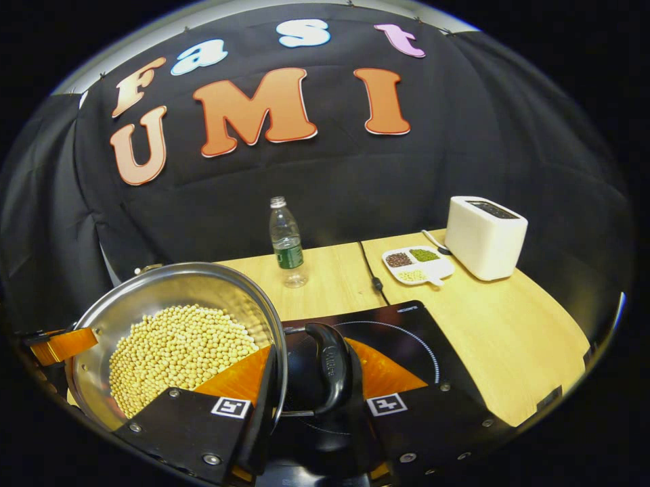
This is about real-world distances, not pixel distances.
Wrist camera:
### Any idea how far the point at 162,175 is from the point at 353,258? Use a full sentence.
The distance from the point at 162,175 to the point at 353,258 is 64.3cm.

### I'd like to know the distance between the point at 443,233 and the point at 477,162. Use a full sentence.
The segment joining the point at 443,233 and the point at 477,162 has a length of 37.8cm.

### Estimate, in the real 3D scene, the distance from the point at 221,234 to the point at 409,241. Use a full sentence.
The actual distance between the point at 221,234 and the point at 409,241 is close to 57.6cm.

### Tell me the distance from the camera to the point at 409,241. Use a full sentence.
The point at 409,241 is at a depth of 60.0cm.

